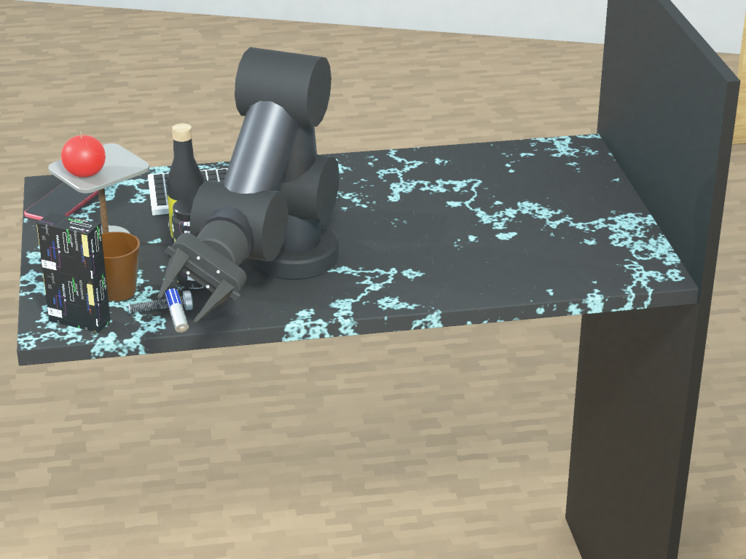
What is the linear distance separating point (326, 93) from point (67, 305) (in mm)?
509

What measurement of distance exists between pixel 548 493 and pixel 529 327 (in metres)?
0.680

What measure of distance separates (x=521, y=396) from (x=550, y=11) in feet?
7.320

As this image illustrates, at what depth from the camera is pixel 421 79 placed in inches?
215.93

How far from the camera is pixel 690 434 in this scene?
105.21 inches

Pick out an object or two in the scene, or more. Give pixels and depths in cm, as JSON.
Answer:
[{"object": "cup", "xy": [121, 264], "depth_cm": 245.5}, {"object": "battery", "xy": [176, 310], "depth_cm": 215.3}]

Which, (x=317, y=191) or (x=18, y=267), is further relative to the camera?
(x=18, y=267)

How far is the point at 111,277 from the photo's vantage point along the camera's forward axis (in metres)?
2.468

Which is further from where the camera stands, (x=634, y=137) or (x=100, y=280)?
(x=634, y=137)

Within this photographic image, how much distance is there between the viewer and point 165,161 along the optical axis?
16.286ft

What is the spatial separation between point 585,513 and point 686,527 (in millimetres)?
287

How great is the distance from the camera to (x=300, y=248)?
2554 millimetres

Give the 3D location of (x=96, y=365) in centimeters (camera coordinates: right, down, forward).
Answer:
(-69.8, 21.6, 401.2)

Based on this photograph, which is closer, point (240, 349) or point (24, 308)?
point (24, 308)

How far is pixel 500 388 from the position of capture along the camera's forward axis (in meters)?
3.927

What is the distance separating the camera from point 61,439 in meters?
3.750

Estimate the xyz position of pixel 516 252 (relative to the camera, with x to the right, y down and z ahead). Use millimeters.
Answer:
(236, -45, 2626)

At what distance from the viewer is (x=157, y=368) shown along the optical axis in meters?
3.999
